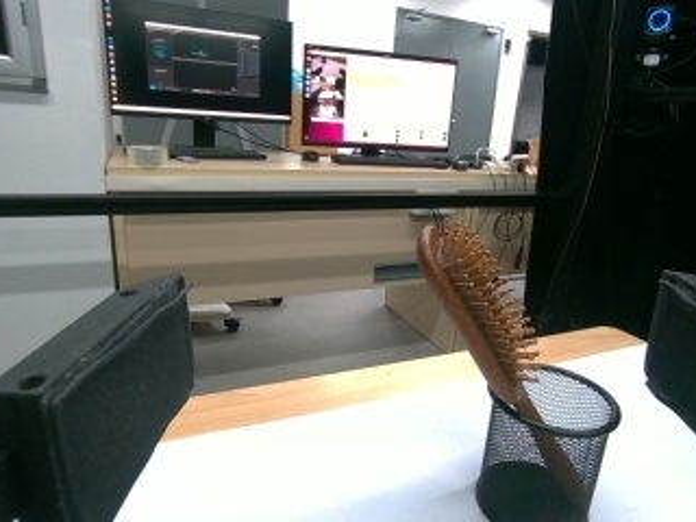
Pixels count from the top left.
Q: Please tell me the depth of the hairbrush at (477, 299) as seen from the camera.
A: 0.9 ft
Q: Please determine whether the cup at (549, 446) is closer to the camera than the desk at (264, 172).
A: yep
Q: In this picture, how far from the camera is point (405, 96)?
A: 6.0 ft
Q: How far away from the viewer does point (196, 457) sit?
A: 1.3 ft
